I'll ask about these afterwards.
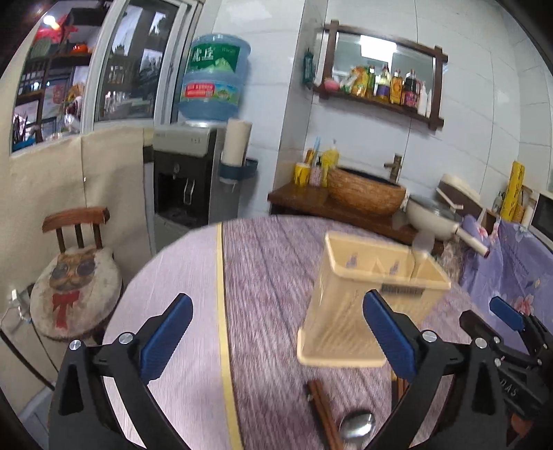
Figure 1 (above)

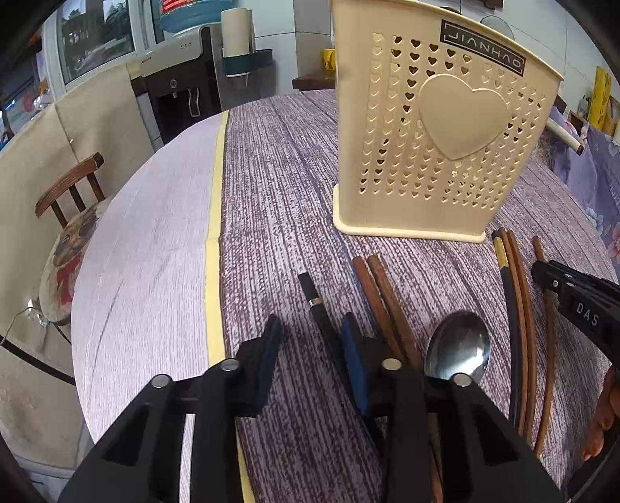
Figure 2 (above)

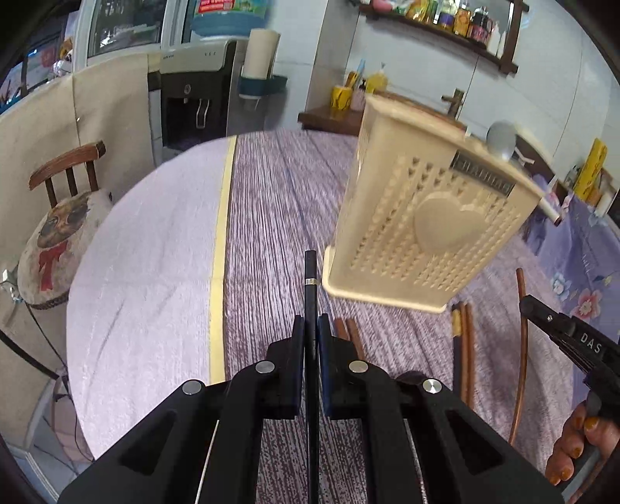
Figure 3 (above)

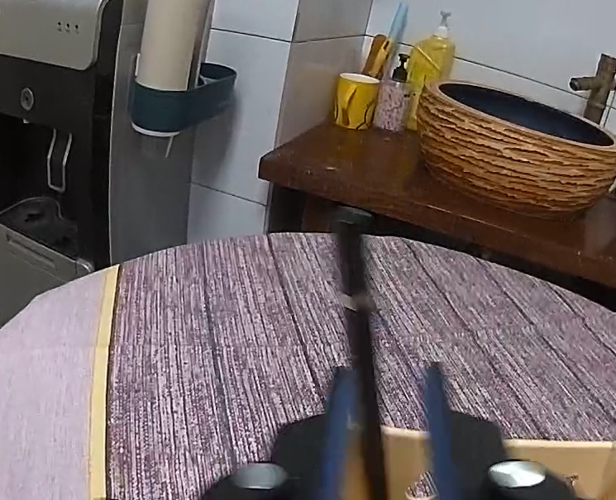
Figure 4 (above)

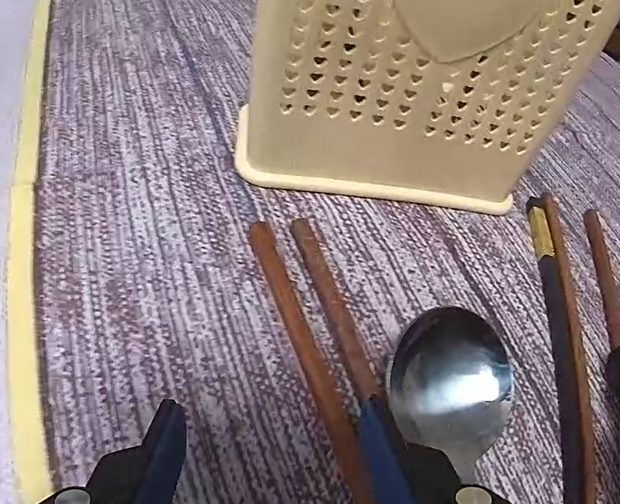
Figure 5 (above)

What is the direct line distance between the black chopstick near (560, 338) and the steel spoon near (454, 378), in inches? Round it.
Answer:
3 in
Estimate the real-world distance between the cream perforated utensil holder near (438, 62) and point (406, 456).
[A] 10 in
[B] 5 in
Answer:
B
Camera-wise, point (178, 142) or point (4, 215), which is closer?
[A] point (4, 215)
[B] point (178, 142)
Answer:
A
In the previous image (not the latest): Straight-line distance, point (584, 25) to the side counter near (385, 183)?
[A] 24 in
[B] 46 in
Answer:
A
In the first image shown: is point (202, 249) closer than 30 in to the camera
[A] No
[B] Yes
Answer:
B
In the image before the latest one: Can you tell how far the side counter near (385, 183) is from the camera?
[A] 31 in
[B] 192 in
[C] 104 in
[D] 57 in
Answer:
A
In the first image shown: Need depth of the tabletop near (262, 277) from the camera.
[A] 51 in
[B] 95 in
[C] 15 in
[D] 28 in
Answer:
C
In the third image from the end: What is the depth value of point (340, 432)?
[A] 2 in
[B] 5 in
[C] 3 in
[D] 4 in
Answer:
B
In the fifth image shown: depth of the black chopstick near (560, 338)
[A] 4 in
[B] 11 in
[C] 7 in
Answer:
C
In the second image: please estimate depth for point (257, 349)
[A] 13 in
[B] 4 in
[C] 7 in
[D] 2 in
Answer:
B
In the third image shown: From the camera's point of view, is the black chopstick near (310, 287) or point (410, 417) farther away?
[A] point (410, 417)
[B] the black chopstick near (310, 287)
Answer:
B
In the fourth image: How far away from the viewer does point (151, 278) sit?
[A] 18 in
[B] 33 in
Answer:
A
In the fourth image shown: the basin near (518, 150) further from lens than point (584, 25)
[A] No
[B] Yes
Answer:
A
